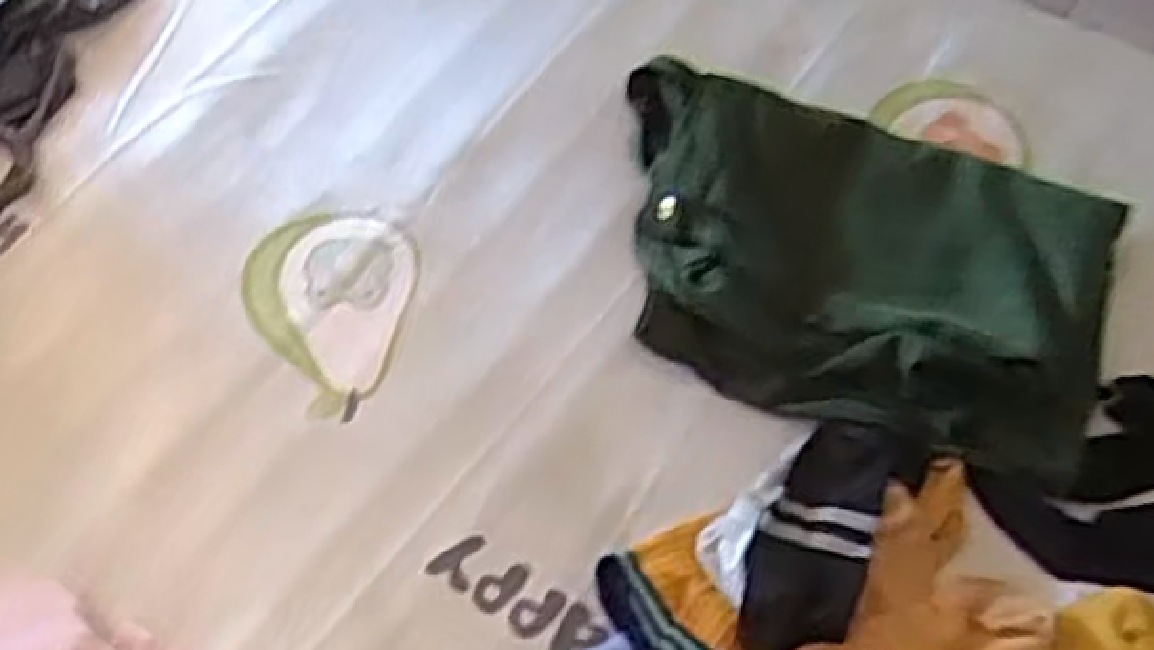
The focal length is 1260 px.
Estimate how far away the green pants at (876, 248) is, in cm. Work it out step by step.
Endpoints: (638, 213), (1099, 359)
Real span ≈ 37.3 cm
Span in pixels = sqrt((1099 - 638)^2 + (359 - 213)^2) = 484 px
Depth = focal length * real span / span in pixels = 1260 * 37.3 / 484 = 97.1 cm
